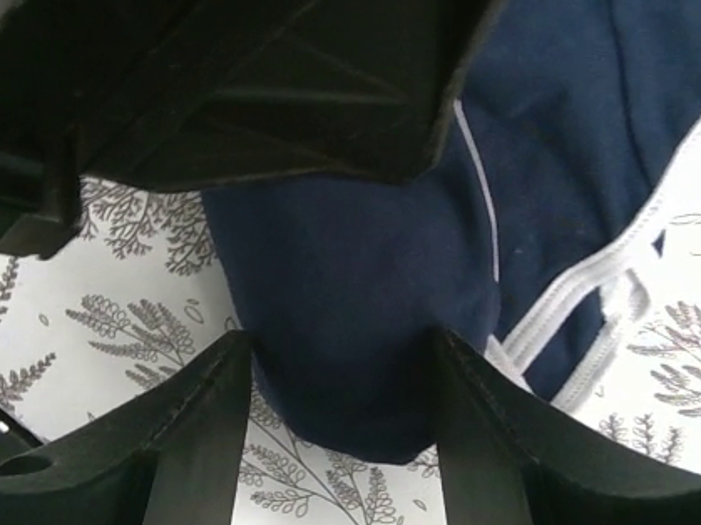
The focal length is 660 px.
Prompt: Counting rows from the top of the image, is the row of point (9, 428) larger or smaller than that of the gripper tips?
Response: larger

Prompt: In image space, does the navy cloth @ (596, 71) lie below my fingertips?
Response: no

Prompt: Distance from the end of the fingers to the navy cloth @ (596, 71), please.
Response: roughly 8.7 cm

